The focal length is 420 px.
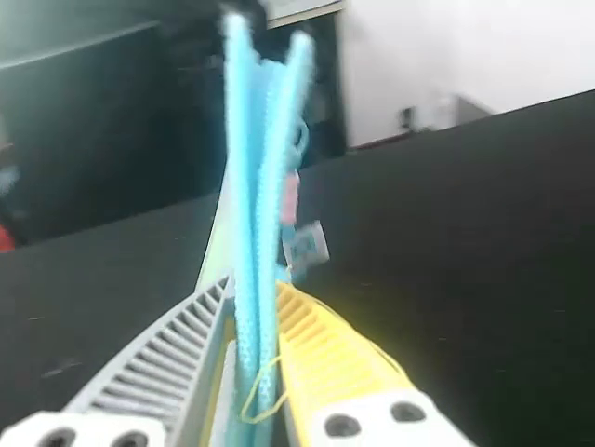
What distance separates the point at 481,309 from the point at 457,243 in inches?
3.04

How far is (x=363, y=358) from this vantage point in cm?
9.3

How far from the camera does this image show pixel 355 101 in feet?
5.114

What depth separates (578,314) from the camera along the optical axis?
27.8cm

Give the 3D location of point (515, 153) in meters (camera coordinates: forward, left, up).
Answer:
(0.465, -0.249, 0.070)

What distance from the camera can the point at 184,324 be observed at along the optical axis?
0.104 m

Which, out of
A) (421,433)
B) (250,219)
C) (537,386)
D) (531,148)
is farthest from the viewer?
(531,148)

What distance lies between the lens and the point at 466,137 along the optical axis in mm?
518

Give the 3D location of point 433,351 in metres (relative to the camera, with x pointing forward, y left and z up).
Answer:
(0.277, -0.095, -0.087)

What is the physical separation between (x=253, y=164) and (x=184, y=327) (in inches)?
1.95

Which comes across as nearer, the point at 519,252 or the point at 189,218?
the point at 519,252

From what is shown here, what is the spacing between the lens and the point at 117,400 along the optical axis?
0.081 meters

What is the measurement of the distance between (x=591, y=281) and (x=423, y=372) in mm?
143

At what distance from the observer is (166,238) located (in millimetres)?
468

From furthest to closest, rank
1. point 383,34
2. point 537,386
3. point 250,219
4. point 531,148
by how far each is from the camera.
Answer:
point 383,34, point 531,148, point 537,386, point 250,219

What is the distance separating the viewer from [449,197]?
42.0 cm

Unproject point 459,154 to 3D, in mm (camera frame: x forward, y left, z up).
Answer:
(489, -198, 73)

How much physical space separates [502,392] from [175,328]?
0.720ft

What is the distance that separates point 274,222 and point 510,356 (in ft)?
0.728

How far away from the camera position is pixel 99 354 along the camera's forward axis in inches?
13.25

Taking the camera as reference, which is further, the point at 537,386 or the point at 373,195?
the point at 373,195

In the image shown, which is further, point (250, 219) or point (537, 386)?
point (537, 386)

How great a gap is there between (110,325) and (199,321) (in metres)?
0.298
